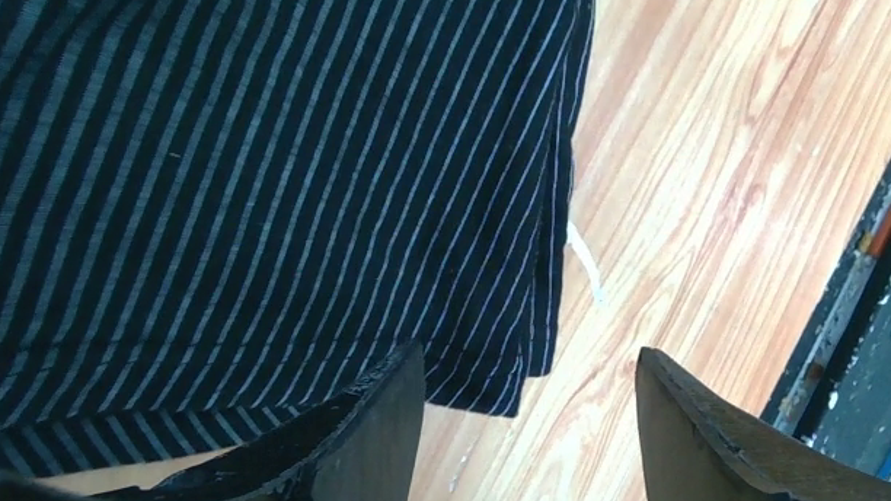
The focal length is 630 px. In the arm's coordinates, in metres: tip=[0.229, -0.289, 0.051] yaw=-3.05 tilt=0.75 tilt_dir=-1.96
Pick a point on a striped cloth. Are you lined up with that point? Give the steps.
Striped cloth: at (243, 120)
Spot straight below the gripper: (489, 327)
Offset right in the image ≈ -0.057 m
Offset up in the image ≈ 0.053 m
Image right, in the arm's axes = (cos(yaw), sin(yaw)) = (cos(-3.05), sin(-3.05)) = (-0.996, -0.091)
Image up, in the arm's axes = (-sin(yaw), cos(yaw)) = (0.091, -0.996)
Move = offset right * image right + offset up * image up = -0.057 * (-0.996, -0.091) + 0.053 * (0.091, -0.996) = (0.062, -0.048) m
Goal = tip + move = (0.229, -0.289) + (0.062, -0.048) = (0.291, -0.337) m
Length of the move = sqrt(0.062^2 + (-0.048)^2) = 0.078 m
Lined up (within 0.02 m)? 0.078 >= 0.02, so no
